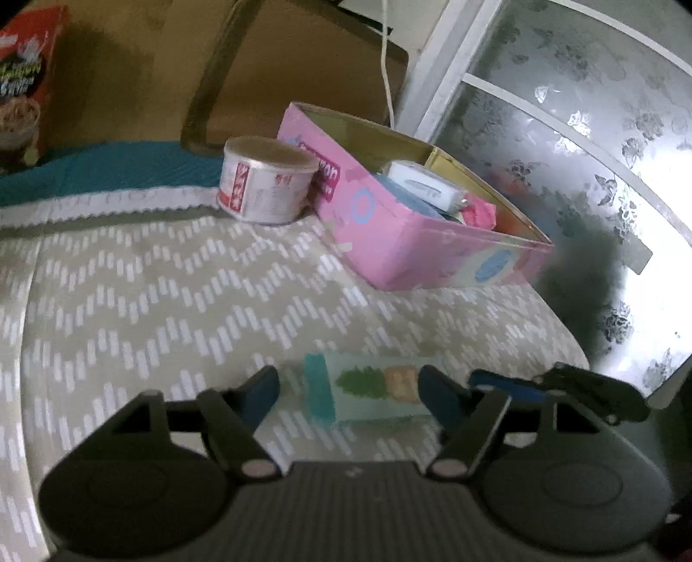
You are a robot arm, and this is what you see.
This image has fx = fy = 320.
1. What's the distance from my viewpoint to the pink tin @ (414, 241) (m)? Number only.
0.225
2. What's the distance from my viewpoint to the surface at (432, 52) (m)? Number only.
0.503
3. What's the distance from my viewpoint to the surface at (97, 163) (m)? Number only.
0.237
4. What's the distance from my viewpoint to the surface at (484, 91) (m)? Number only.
0.503
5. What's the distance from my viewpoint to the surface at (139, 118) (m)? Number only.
0.324
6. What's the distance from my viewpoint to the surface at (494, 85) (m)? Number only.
0.483
